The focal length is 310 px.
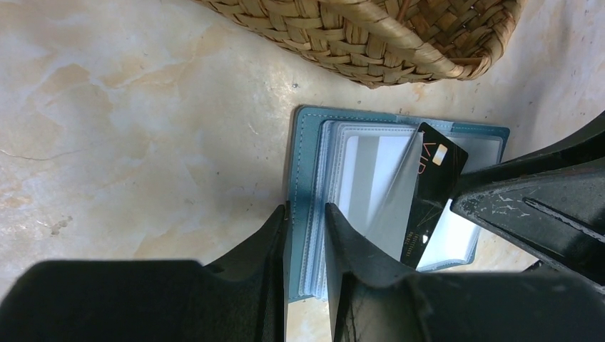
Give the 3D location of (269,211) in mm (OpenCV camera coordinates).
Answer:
(-19, 20, 151)

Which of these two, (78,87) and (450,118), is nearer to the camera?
(78,87)

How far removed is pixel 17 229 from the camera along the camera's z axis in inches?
4.22

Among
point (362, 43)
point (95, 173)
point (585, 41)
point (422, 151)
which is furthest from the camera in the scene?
point (585, 41)

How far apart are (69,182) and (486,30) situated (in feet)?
0.514

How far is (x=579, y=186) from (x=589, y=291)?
16.3 cm

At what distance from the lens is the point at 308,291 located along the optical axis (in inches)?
6.73

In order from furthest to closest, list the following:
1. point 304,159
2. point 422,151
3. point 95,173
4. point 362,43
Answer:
point 422,151, point 304,159, point 95,173, point 362,43

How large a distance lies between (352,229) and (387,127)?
0.074m

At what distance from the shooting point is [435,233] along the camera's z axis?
0.201m

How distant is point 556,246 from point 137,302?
0.204 metres

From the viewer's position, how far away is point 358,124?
15.2 centimetres

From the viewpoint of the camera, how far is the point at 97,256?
0.122m

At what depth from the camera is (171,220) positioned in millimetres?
130

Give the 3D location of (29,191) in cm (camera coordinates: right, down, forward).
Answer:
(-9.6, 0.7, 10.6)

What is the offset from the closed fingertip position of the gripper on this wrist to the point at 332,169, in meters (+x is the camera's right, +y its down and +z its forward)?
(0.012, -0.020, 0.002)

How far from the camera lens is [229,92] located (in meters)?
0.126

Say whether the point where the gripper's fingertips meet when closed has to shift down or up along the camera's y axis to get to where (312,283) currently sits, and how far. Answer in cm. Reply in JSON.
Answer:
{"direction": "down", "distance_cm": 4.3}

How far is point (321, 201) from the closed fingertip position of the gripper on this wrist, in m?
0.010

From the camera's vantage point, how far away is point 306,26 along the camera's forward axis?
9.1 cm

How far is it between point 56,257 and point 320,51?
0.124m

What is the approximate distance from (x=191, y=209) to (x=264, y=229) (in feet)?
0.145

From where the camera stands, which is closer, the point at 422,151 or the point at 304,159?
the point at 304,159

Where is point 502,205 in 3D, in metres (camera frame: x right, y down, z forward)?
(0.106, 0.019, 0.166)

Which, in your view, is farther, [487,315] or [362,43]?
[362,43]

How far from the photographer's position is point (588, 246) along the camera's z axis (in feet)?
0.529

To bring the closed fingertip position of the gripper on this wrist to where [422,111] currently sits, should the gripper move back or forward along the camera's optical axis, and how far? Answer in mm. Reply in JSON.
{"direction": "forward", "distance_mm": 27}
